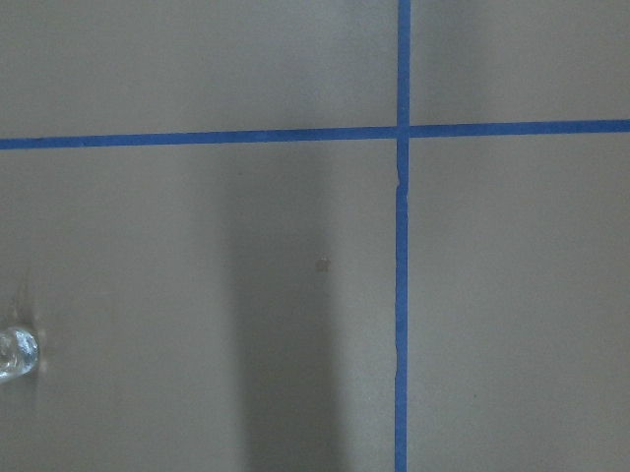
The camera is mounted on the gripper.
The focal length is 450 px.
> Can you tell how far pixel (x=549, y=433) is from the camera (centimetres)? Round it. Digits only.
37
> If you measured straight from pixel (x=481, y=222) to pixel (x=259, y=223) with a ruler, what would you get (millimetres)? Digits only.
187
